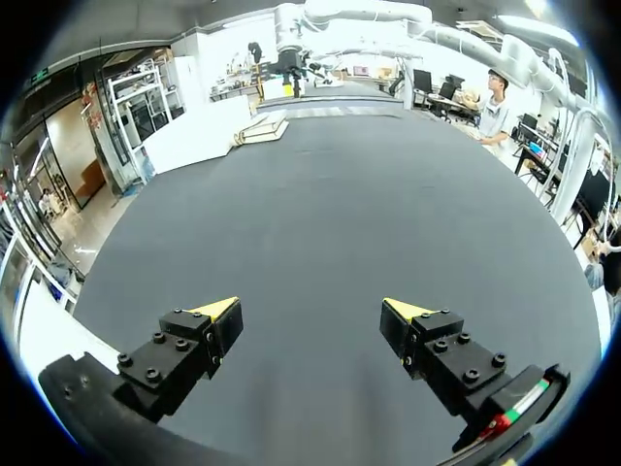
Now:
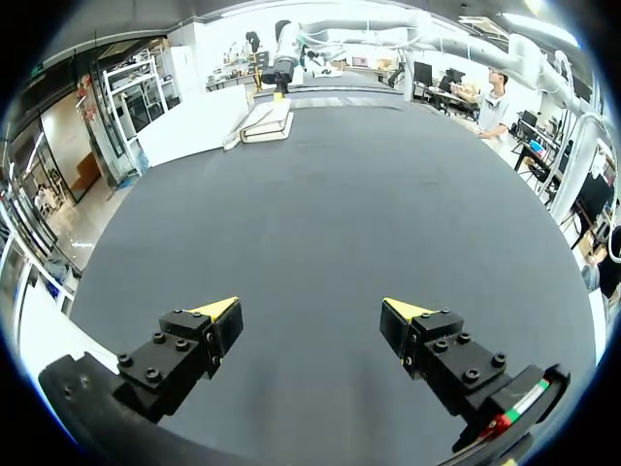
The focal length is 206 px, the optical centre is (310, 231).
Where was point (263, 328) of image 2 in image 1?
[262, 328]
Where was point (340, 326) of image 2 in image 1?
[338, 326]
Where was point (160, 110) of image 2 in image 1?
[164, 119]
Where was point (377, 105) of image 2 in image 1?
[378, 113]
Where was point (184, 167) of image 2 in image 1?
[188, 175]
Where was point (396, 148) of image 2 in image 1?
[395, 154]
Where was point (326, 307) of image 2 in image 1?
[325, 307]
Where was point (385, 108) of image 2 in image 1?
[385, 116]
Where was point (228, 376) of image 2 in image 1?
[228, 376]
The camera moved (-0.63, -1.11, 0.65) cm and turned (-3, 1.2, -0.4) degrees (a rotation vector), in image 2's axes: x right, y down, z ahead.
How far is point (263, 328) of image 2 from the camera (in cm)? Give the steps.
Match in image 1: (262, 328)
Lens distortion: too large to triangulate
Depth by eye: about 21.7 cm
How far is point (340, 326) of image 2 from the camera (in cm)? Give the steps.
Match in image 1: (338, 326)
Lens distortion: too large to triangulate
Depth by eye: about 21.4 cm
